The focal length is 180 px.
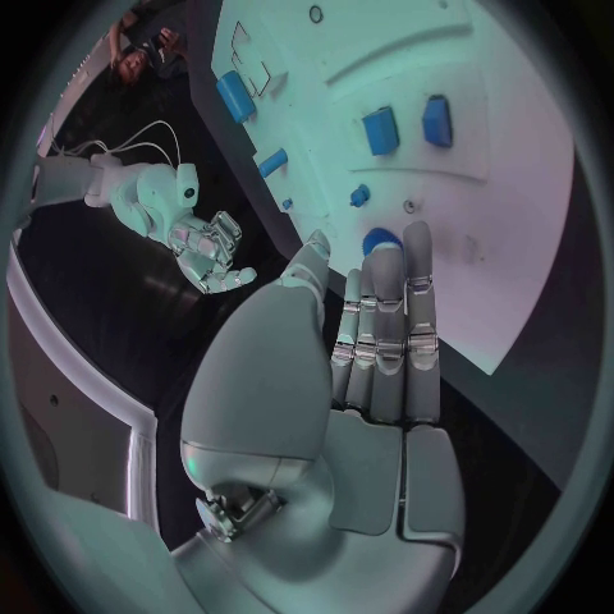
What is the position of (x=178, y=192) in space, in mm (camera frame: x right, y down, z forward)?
(-211, -150, 209)

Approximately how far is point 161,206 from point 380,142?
1.019 feet

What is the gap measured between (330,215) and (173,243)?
24.7 centimetres

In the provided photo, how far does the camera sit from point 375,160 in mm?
108

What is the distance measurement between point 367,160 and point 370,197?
0.035 meters

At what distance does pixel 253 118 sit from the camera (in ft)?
0.623

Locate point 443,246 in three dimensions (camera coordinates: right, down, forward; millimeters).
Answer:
(105, -40, 109)

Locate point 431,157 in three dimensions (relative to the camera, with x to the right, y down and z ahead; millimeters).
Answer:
(73, -72, 73)

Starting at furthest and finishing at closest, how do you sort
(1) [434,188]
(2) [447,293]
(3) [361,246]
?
(3) [361,246] → (2) [447,293] → (1) [434,188]

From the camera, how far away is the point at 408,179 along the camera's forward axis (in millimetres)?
101

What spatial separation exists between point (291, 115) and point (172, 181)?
8.36 inches

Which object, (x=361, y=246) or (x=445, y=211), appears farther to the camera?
(x=361, y=246)

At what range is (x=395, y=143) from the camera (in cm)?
8.2

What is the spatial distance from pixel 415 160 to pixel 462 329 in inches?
5.64

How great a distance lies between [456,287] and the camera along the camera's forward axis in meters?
0.119

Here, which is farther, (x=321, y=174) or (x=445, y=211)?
(x=321, y=174)

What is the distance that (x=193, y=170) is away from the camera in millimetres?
212

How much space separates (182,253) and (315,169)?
0.228 meters

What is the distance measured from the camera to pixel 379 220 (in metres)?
0.154

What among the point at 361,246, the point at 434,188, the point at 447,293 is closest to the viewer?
the point at 434,188

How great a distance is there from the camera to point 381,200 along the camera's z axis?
13.5 cm

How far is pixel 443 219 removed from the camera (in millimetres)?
96
